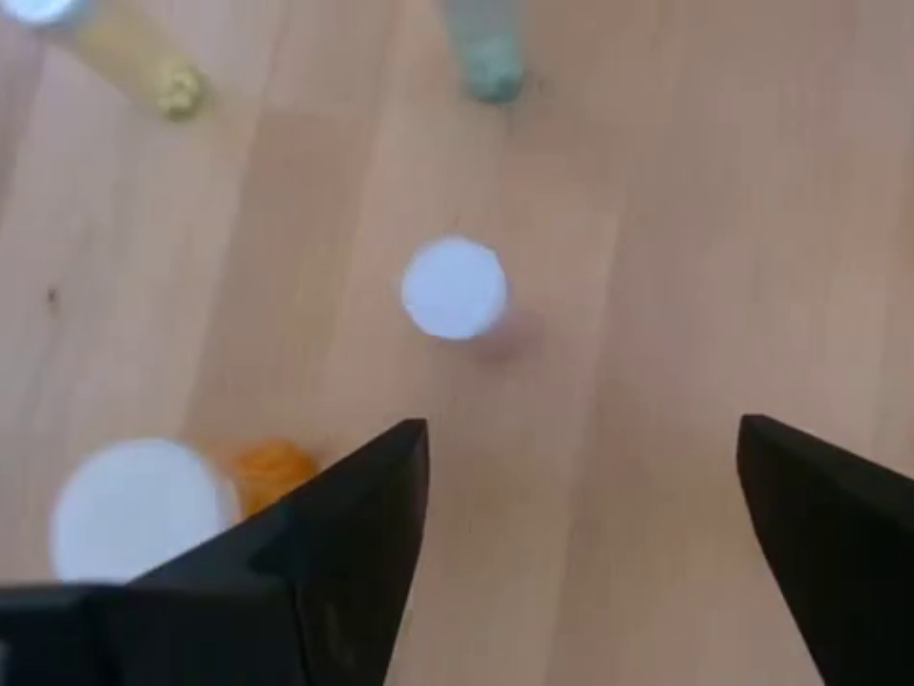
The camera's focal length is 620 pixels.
Which way in the image should the white cap @ (147,502) be dragged so it ends up nearer the small pale teal bottle @ (478,48), right or left?
Right.
If this image were rotated 180 degrees, which side of the white cap @ (147,502) would the gripper be on, right or left?
Left.
